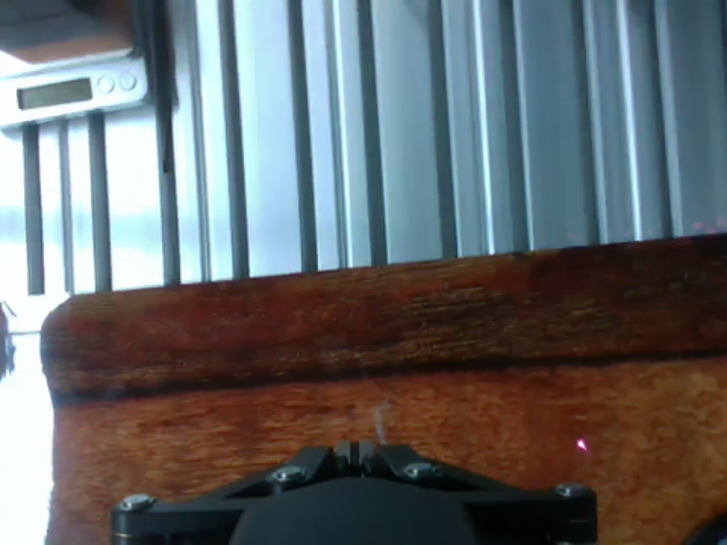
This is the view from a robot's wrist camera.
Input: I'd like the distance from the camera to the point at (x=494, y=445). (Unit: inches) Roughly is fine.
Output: Along the camera's viewing axis, the point at (x=494, y=445) is 15 inches out.
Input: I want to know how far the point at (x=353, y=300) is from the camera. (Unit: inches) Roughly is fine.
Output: The point at (x=353, y=300) appears at a camera distance of 15 inches.
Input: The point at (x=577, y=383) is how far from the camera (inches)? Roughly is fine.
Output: The point at (x=577, y=383) appears at a camera distance of 15 inches.
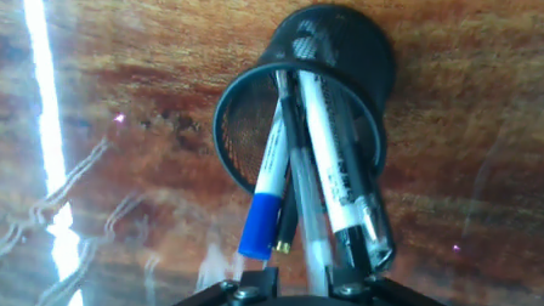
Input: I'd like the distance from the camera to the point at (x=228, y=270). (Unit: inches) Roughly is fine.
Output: Along the camera's viewing axis, the point at (x=228, y=270) is 19 inches out.
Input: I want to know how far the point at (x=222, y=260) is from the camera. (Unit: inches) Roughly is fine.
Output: The point at (x=222, y=260) appears at a camera distance of 19 inches.
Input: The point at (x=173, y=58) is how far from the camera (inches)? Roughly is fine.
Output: The point at (x=173, y=58) appears at a camera distance of 15 inches.
